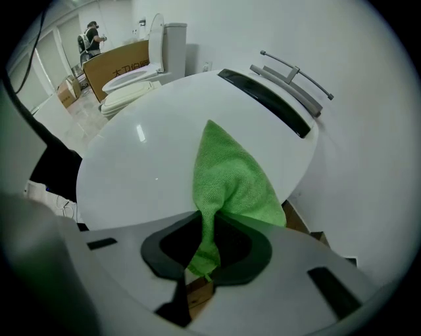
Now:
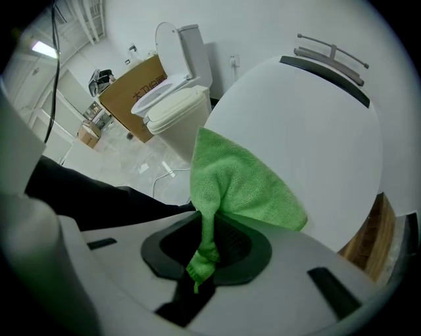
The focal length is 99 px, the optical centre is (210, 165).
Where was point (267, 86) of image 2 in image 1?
[168, 96]
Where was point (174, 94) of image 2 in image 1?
[135, 84]
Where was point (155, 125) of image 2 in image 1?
[105, 109]
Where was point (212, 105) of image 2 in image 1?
hidden
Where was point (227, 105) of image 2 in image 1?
[128, 109]
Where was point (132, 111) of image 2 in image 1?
[103, 88]
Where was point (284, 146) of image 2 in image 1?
[127, 148]
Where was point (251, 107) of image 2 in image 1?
[136, 114]
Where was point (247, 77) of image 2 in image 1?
[167, 85]
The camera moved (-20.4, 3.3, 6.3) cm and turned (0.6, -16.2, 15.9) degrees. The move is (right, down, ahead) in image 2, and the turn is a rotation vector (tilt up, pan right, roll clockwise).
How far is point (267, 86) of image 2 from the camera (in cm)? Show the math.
In image 1: (168, 96)
Lens distortion: too large to triangulate
Estimated depth ≈ 16.2 cm
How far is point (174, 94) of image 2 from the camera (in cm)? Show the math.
In image 1: (135, 84)
Lens distortion: too large to triangulate
Estimated depth ≈ 40.9 cm
